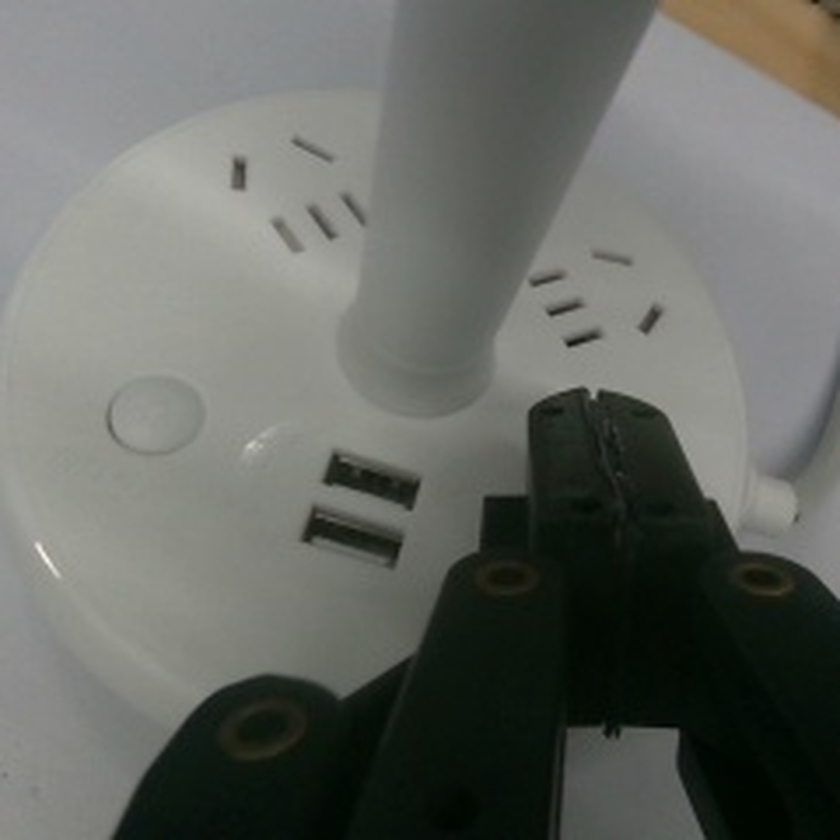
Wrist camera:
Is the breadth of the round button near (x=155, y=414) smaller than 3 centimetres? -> yes
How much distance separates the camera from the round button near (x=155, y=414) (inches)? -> about 4.0 inches
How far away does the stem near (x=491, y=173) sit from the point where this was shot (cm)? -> about 6.2 centimetres
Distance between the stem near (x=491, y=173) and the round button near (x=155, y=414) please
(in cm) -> about 6.5 centimetres
